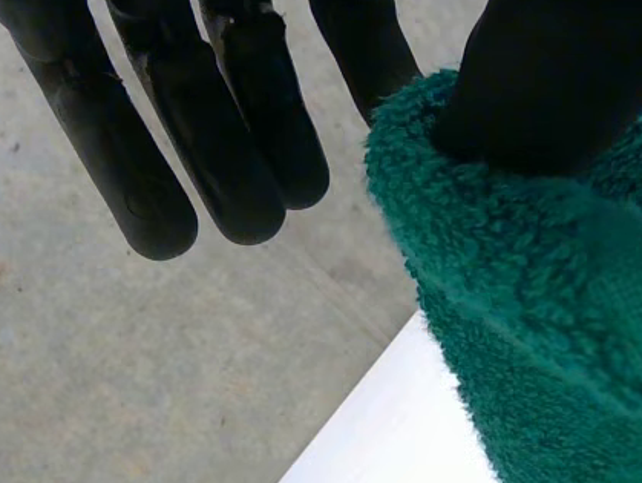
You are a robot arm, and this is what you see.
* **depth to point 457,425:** 500 mm.
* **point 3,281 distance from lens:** 662 mm.
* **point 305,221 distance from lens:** 767 mm.
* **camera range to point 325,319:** 762 mm.
